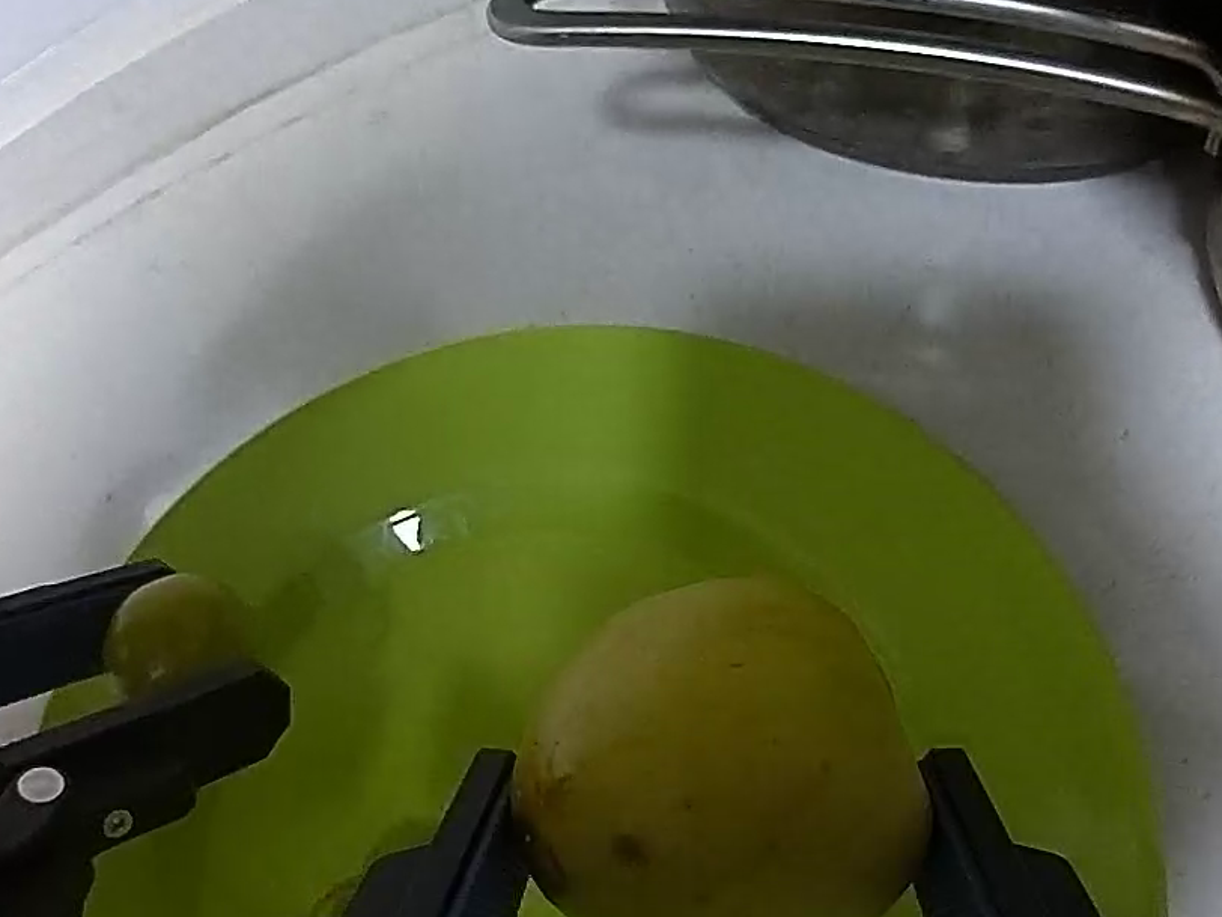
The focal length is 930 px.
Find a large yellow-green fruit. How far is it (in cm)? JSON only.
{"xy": [718, 791], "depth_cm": 9.1}
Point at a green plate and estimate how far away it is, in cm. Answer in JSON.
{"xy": [443, 520], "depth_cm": 18.8}
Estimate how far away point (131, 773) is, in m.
0.11
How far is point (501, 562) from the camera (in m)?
0.18
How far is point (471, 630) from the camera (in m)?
0.18
